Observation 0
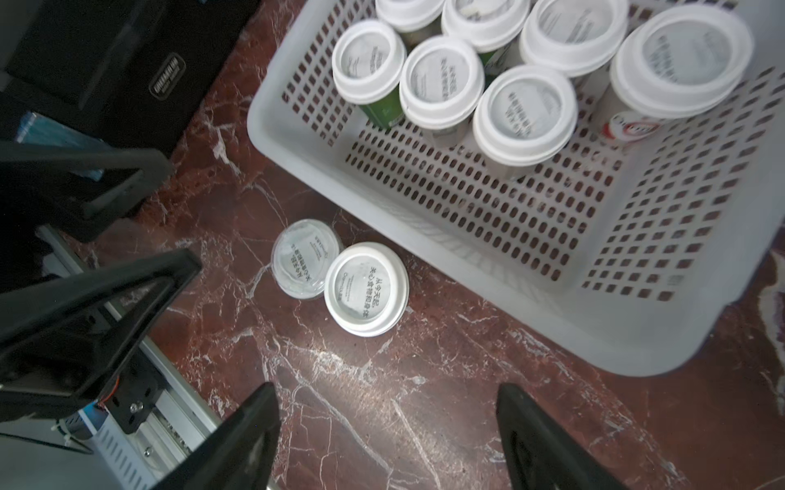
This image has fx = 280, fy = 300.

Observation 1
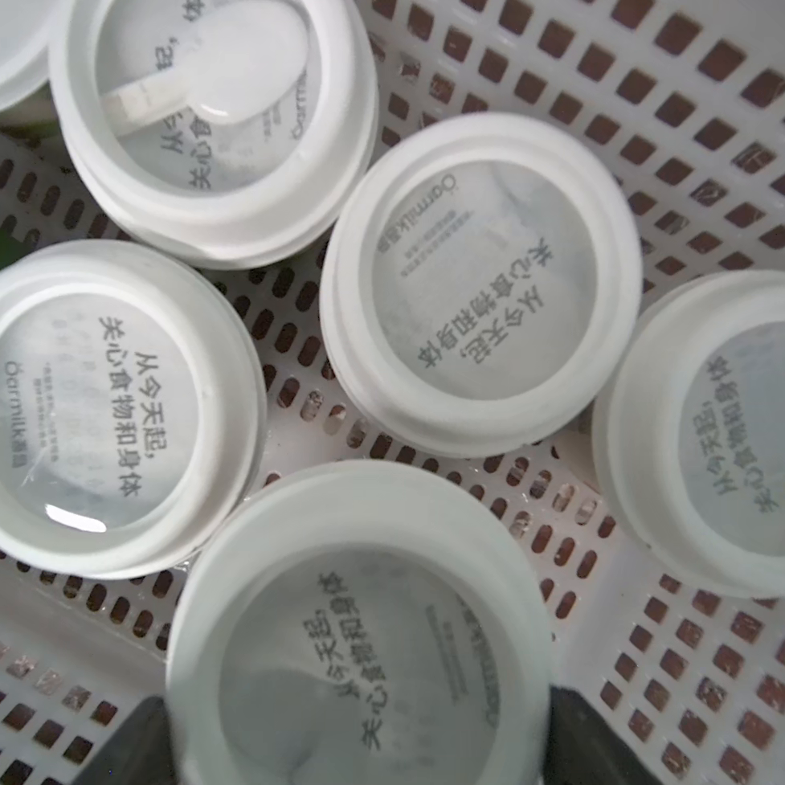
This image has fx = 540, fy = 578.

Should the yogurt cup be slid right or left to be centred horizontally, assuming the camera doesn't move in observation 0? left
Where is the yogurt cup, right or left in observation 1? right
